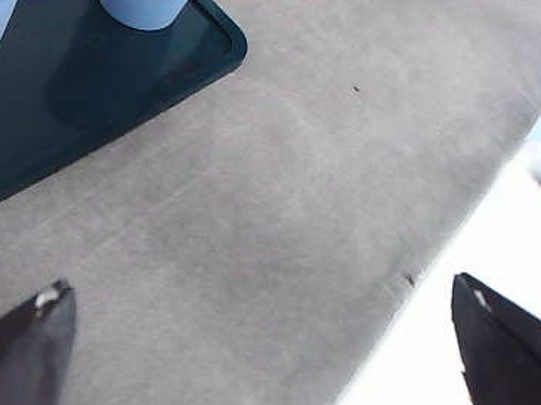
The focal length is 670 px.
Question: In this image, is the tray at x=77, y=90 less than 0.1 m from the tips of the fingers? Yes or no?
Answer: no

